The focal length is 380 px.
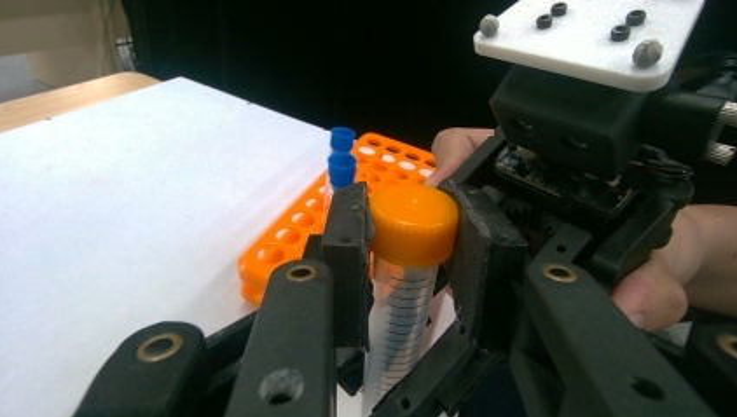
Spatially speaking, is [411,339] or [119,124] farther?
[119,124]

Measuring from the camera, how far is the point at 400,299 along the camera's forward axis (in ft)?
0.325

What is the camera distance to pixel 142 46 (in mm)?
1271

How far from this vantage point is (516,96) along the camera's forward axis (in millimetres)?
119

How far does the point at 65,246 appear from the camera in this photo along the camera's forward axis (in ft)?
0.949

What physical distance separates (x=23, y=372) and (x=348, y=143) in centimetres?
23.1

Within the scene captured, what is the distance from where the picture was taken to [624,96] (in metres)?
0.105

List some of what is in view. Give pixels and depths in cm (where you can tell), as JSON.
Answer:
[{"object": "orange screw cap", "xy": [414, 225], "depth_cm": 9.1}, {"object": "clear graduated centrifuge tube", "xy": [400, 295]}]

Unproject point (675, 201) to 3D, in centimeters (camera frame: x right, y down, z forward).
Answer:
(10.1, -0.2, 12.4)

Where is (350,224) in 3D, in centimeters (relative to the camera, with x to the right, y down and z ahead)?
(-0.4, 0.3, 8.4)

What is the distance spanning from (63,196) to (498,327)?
0.389 meters

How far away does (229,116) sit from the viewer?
499 mm

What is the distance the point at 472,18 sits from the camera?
34.36 inches

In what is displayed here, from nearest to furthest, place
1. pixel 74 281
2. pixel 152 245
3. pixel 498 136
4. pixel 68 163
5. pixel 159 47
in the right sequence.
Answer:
pixel 498 136, pixel 74 281, pixel 152 245, pixel 68 163, pixel 159 47

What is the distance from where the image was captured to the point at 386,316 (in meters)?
0.102

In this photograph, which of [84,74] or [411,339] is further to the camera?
[84,74]

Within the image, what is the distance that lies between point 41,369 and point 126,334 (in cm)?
4.3

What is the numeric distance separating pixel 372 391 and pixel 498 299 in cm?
6.7
